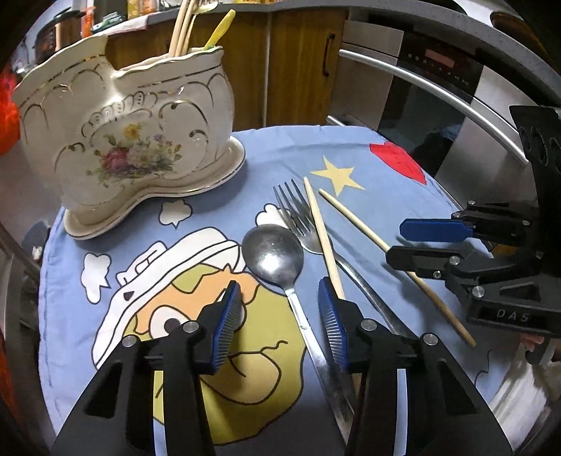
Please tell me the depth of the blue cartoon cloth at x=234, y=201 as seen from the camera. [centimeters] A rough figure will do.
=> 18 cm
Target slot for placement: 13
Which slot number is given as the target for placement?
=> Slot 13
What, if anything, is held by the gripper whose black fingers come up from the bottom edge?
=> Nothing is clearly held.
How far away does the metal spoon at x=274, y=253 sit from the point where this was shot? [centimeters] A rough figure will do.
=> 14 cm
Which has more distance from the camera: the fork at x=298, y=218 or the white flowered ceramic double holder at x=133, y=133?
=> the fork
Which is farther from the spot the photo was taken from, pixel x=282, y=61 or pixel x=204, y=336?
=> pixel x=282, y=61
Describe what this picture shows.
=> A spoon, a fork and two thin sticks lie on a blue cartoon-print cloth beside a flowered ceramic utensil holder, with black gripper fingers reaching in from the edges.
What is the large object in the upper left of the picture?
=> It is a white ceramic holder decorated with flowers.
